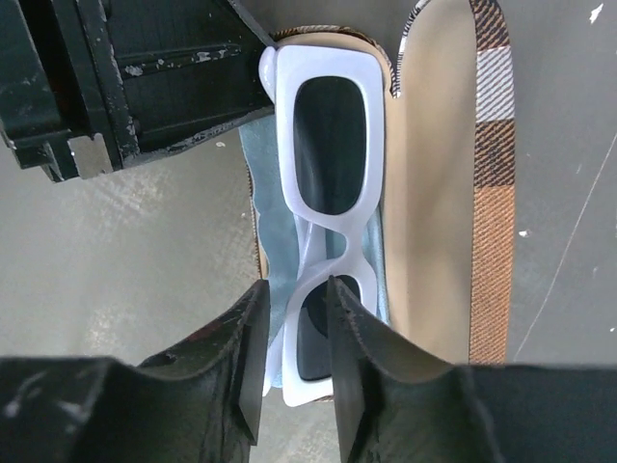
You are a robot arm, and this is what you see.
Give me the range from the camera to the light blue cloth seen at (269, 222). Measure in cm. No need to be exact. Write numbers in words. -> Fifteen centimetres.
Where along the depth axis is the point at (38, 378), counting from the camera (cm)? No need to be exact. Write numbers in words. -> Three centimetres.
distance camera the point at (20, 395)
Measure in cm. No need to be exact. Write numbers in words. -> Three centimetres.
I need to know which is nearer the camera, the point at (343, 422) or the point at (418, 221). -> The point at (343, 422).
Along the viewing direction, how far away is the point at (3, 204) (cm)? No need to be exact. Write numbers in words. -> Twenty centimetres.
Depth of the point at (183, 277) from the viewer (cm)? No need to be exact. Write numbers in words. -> Twenty centimetres.
